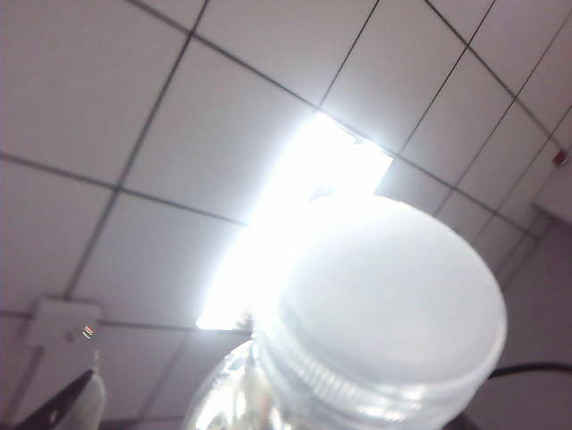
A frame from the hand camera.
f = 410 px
Input: Distance between point <223, 255> and point <42, 48> please
(in cm)
Output: It comes to 84.7 centimeters.
Input: Nearer to camera: point <42, 48>, or point <223, 255>?
Output: Point <42, 48>, it seems.
Input: In this picture, how far from the camera is point <242, 58>, in cm?
Output: I'd say 114.8 centimeters.
Input: what depth is point <205, 238> at
(in cm)
Output: Point <205, 238> sits about 144.7 centimeters away.
